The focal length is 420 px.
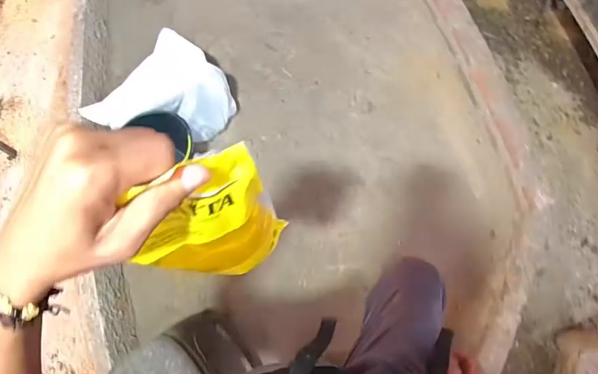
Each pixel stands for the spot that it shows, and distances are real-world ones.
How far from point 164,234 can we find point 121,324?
4.006 ft

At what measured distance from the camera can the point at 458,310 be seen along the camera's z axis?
1297 mm

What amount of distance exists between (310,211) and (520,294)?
2.518 ft

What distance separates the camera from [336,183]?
4.857 feet

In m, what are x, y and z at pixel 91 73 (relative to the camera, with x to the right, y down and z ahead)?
(-0.880, -0.516, 1.591)

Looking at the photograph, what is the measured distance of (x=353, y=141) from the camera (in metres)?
1.518

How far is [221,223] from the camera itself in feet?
0.910

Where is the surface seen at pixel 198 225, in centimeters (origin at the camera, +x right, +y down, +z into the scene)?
(-6.6, 2.4, 26.7)

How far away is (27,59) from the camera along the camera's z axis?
1.778 m

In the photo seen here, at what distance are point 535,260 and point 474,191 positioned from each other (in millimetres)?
359

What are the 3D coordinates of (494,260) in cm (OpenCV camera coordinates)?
(70.7, 24.6, 137.0)

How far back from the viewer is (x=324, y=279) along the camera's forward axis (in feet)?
4.483

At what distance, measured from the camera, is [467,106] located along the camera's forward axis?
1.512 m

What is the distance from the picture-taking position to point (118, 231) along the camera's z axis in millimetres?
202

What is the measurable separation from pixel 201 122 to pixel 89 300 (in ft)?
2.325

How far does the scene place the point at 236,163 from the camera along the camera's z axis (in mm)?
241
